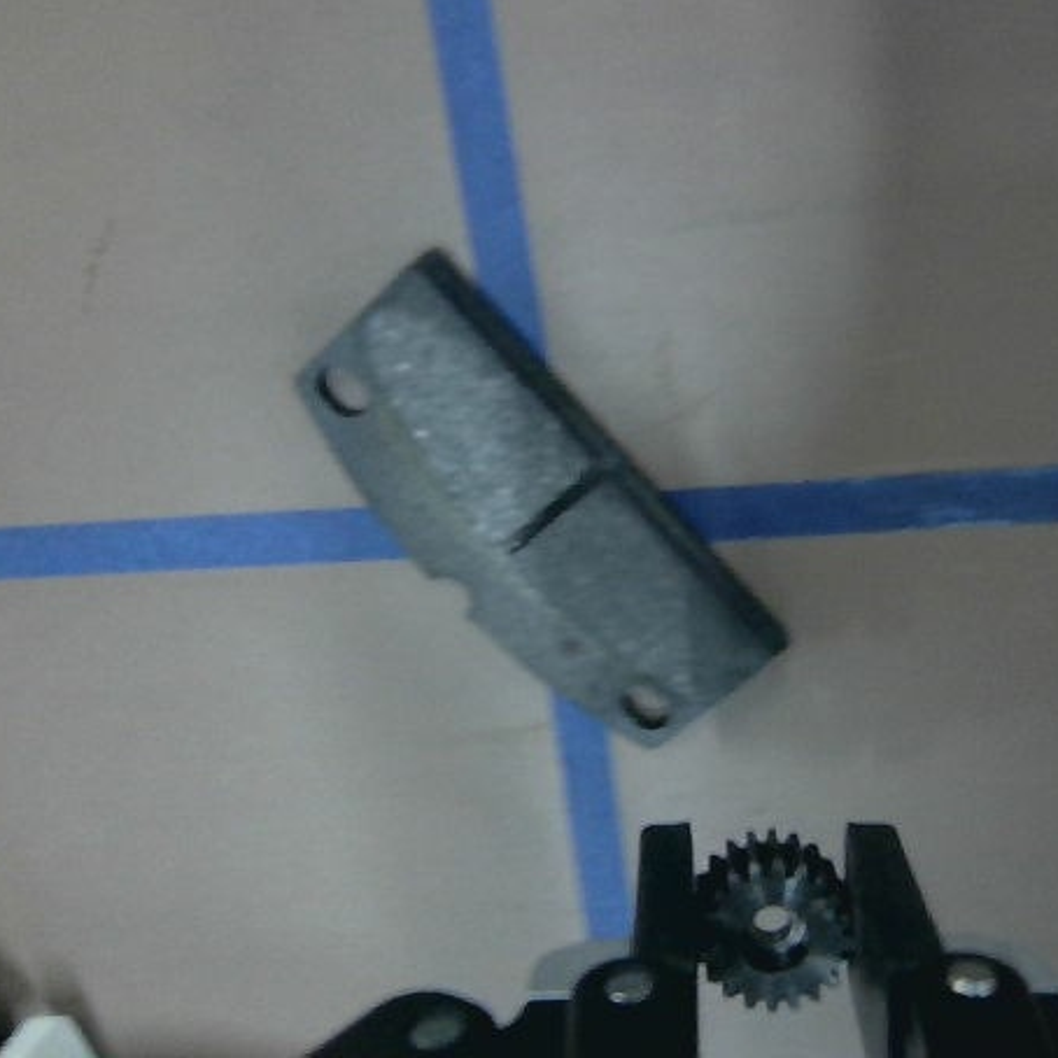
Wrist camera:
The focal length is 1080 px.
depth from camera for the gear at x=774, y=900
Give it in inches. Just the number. 5
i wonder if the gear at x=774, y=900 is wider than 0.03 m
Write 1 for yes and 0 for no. 0
